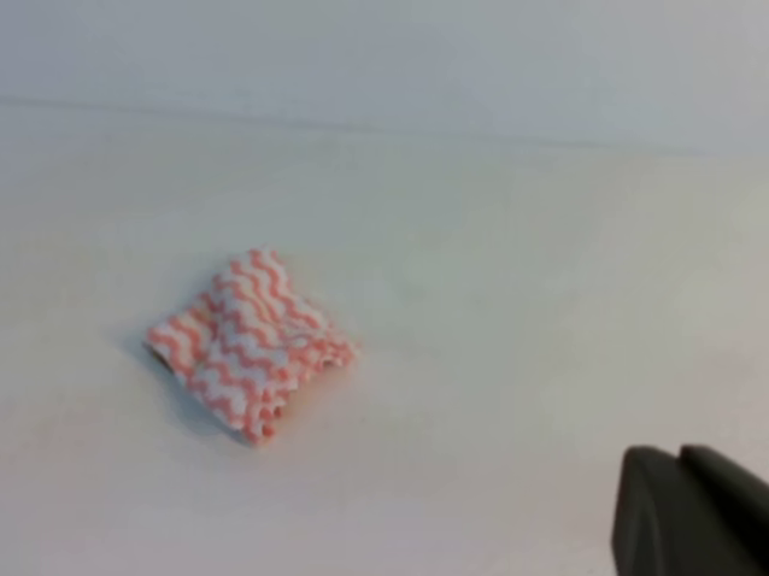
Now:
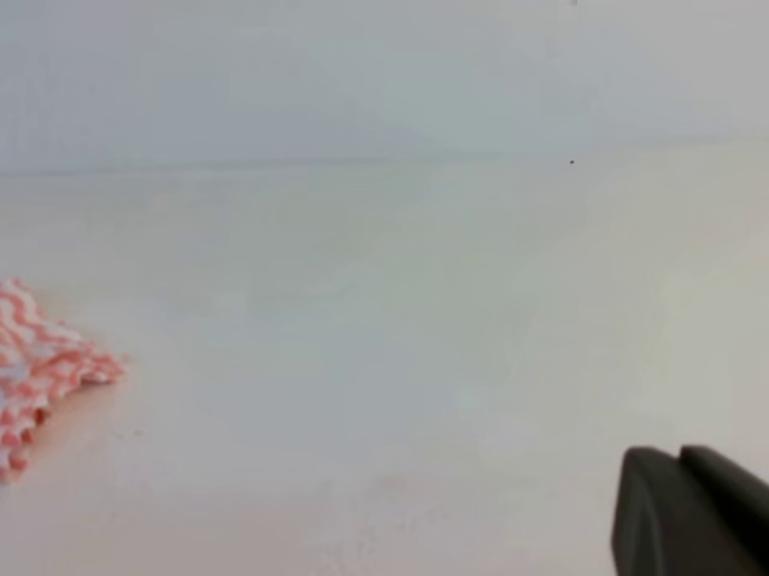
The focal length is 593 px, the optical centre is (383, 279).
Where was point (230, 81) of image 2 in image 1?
[499, 26]
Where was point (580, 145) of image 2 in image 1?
out of view
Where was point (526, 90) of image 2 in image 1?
out of view
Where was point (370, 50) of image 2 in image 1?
[669, 0]
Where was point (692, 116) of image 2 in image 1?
out of view
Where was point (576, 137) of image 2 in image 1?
out of view
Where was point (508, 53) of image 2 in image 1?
out of view
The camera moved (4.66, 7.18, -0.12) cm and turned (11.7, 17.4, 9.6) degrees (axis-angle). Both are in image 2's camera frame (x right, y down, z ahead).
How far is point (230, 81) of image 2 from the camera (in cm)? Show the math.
Same point in image 1: (499, 26)
Lens distortion: small
With the camera's turn undone = (499, 26) rotated by (-11.7, -17.4, -9.6) degrees = (285, 160)
Disparity in y = 160 − 81 = 79 px
Pixels from centre = 160 − 279 = -119 px
Depth = (focal length × move down − pixels from centre × move ahead) / disparity = (593 × 7.18 − (-119) × (-0.12)) / 79 = (4257.74 − 14.28) / 79 = 4243.46 / 79 = 53.7 cm
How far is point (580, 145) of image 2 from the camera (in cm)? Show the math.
Same point in image 1: out of view, so can't triangulate
Depth by eye ≈ 57.7 cm
